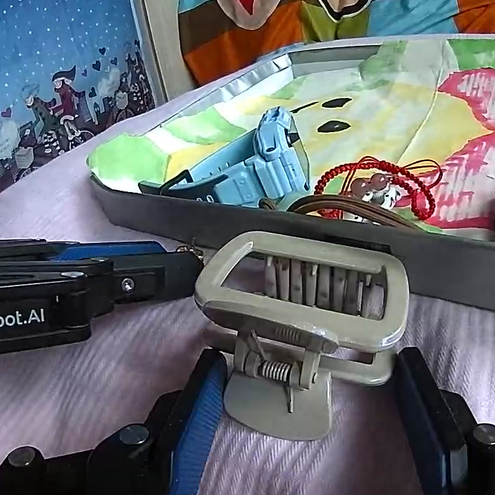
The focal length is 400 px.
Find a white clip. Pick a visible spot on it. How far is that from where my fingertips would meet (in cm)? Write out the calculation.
Where the fingertips would meet: pixel (308, 366), depth ≈ 12.9 cm
White clip: pixel (329, 318), depth ≈ 9.6 cm
Forward = object depth - fingertip depth = 9.6 - 12.9 = -3.3 cm
Right of the fingertips ≈ 0.5 cm
Down from the fingertips ≈ -2.2 cm
Straight-line distance = √(forward² + right² + down²) = √((-3.3)² + 0.5² + (-2.2)²) = 4.0 cm
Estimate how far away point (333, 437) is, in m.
0.10
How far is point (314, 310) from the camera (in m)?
0.10
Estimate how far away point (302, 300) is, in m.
0.12
